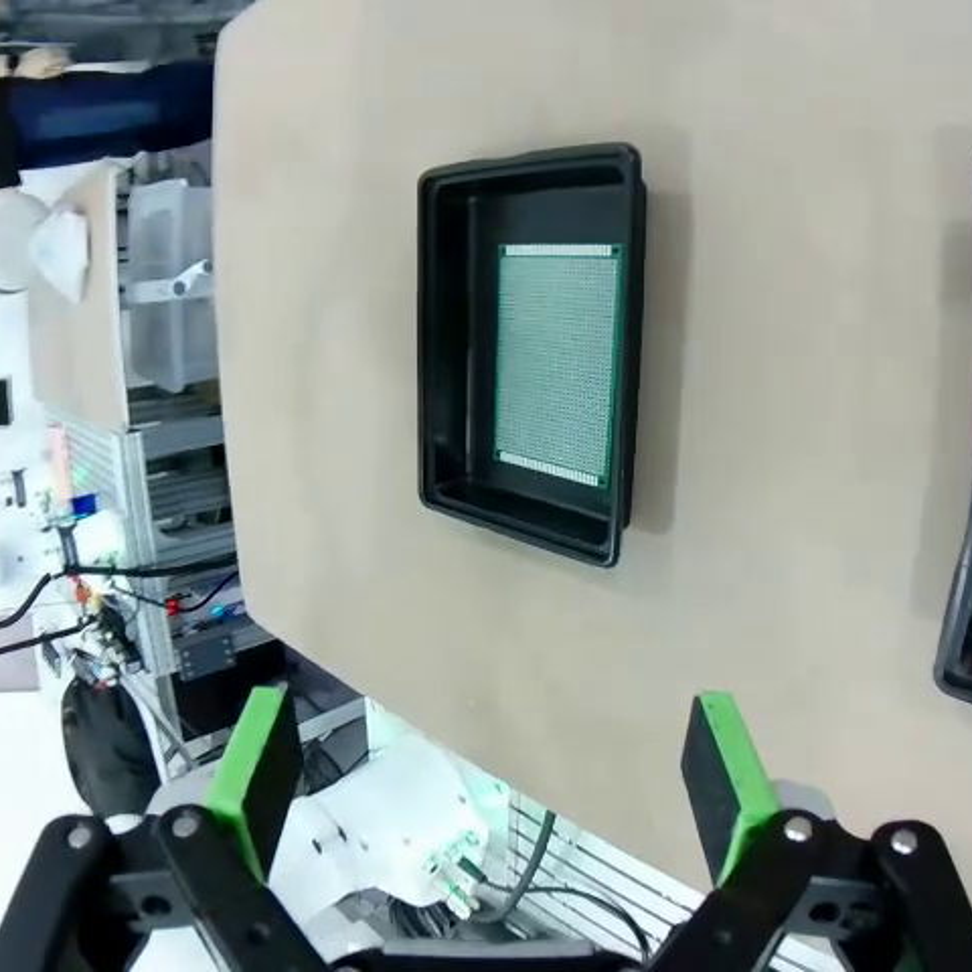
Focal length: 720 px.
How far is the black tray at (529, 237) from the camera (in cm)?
35.3
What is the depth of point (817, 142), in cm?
24.3
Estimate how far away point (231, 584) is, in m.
2.061
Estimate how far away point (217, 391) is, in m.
1.978
